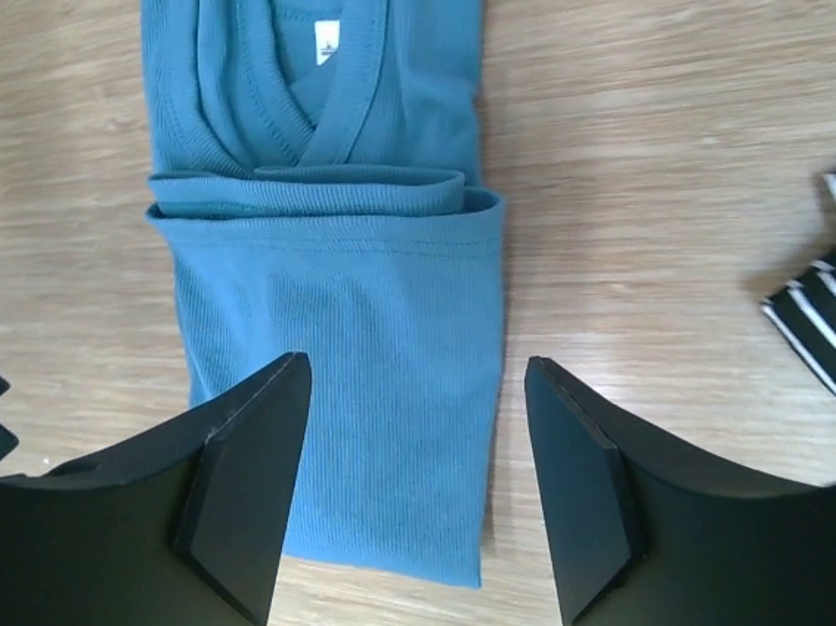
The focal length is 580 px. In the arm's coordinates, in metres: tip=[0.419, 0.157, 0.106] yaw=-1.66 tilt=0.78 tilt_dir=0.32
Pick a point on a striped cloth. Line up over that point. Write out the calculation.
Striped cloth: pixel (833, 313)
Where the gripper would land: (488, 314)
Offset right in the image ≈ 0.106 m
Offset up in the image ≈ 0.011 m
Image right, in the arm's axes = (cos(yaw), sin(yaw)) = (cos(-1.66), sin(-1.66)) = (-0.089, -0.996)
Image up, in the arm's axes = (-sin(yaw), cos(yaw)) = (0.996, -0.089)
Move = offset right * image right + offset up * image up = 0.106 * (-0.089, -0.996) + 0.011 * (0.996, -0.089) = (0.002, -0.107) m
New position = tip + move = (0.419, 0.157) + (0.002, -0.107) = (0.421, 0.050) m
Length of the move = sqrt(0.002^2 + (-0.107)^2) = 0.107 m
Already lined up (within 0.02 m)? 0.107 >= 0.02, so no
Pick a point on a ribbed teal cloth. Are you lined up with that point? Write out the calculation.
Ribbed teal cloth: pixel (328, 220)
Where the gripper would land: (488, 314)
Offset right in the image ≈ -0.049 m
Offset up in the image ≈ 0.035 m
Image right, in the arm's axes = (cos(yaw), sin(yaw)) = (cos(-1.66), sin(-1.66)) = (-0.089, -0.996)
Image up, in the arm's axes = (-sin(yaw), cos(yaw)) = (0.996, -0.089)
Move = offset right * image right + offset up * image up = -0.049 * (-0.089, -0.996) + 0.035 * (0.996, -0.089) = (0.039, 0.046) m
New position = tip + move = (0.419, 0.157) + (0.039, 0.046) = (0.458, 0.203) m
Length of the move = sqrt(0.039^2 + 0.046^2) = 0.060 m
Lined up (within 0.02 m)? 0.060 >= 0.02, so no
